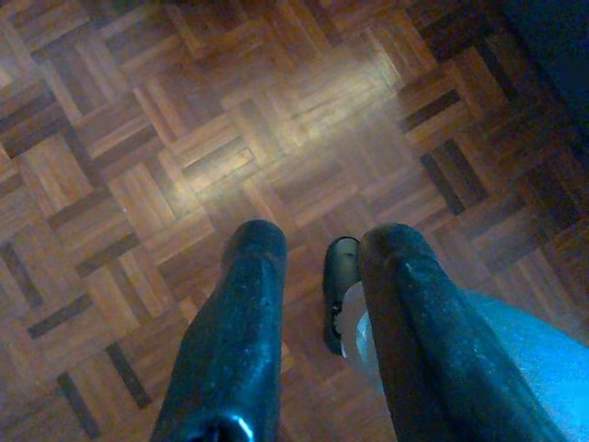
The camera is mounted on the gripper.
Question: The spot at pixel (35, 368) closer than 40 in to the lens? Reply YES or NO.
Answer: YES

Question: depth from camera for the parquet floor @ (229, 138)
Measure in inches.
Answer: 26.1 in

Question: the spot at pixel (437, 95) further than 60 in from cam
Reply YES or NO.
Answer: NO

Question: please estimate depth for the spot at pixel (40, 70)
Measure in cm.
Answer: 66.6 cm

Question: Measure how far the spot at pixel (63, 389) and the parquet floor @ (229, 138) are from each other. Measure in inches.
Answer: 21.0 in

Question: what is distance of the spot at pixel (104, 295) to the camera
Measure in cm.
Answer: 65.6 cm

